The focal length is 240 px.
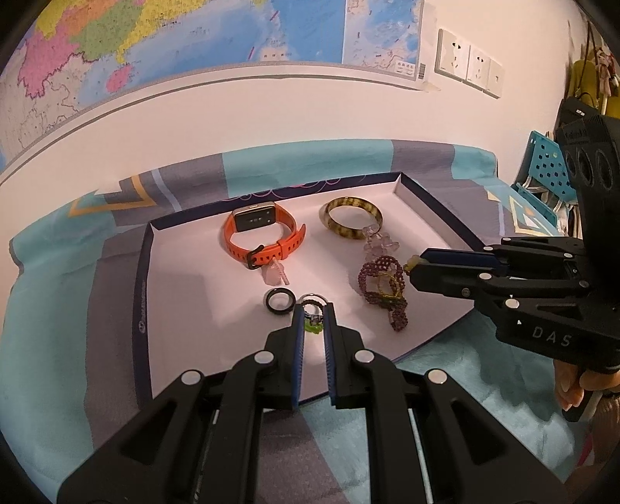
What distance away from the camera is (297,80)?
0.792 feet

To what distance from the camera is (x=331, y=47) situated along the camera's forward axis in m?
0.22

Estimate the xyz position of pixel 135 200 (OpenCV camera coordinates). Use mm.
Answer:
(-226, -64, 239)

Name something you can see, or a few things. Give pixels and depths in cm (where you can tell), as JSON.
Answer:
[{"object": "silver ring", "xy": [311, 304]}, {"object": "tray", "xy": [143, 294], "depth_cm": 14.5}]

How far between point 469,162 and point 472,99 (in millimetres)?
146

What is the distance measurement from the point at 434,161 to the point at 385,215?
0.23 m

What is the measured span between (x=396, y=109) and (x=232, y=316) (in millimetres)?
365

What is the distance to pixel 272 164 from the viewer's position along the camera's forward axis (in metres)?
0.29

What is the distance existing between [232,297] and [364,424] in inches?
5.14

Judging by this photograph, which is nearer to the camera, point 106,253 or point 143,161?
point 106,253

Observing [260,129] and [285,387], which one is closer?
[285,387]

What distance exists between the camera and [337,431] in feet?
0.37

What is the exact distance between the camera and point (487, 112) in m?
0.37

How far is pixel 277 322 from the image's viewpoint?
6.41 inches

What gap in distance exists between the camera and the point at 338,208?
0.863 feet

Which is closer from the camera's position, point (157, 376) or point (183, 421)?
point (183, 421)

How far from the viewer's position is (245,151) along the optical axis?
27.5cm

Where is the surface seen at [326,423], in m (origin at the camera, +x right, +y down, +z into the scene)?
(0.009, 0.104, 0.115)
